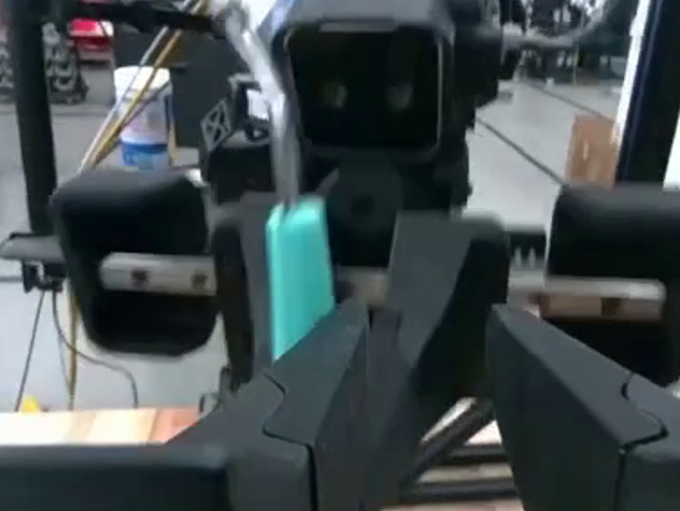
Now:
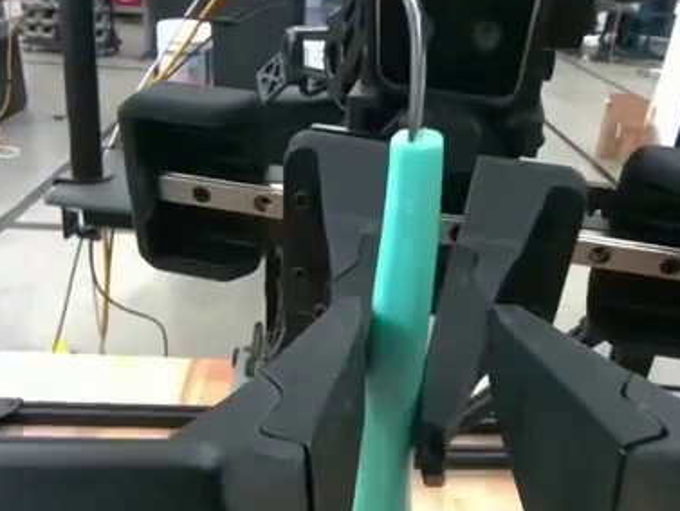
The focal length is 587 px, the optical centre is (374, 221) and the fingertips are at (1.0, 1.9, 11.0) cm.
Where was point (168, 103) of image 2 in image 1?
[95, 192]
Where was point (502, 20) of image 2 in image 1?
[411, 79]
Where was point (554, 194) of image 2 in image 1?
[476, 245]
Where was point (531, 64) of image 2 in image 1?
[446, 117]
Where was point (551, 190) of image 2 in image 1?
[472, 241]
